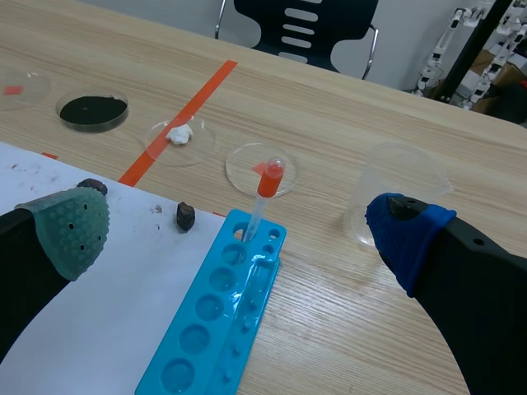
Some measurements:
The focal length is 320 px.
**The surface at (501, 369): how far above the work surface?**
9.0 in

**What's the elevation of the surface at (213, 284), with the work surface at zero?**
2.8 in

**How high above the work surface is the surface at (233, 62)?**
0.0 in

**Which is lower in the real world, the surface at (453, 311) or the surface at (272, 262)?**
the surface at (272, 262)

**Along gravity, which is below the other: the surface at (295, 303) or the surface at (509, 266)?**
the surface at (295, 303)

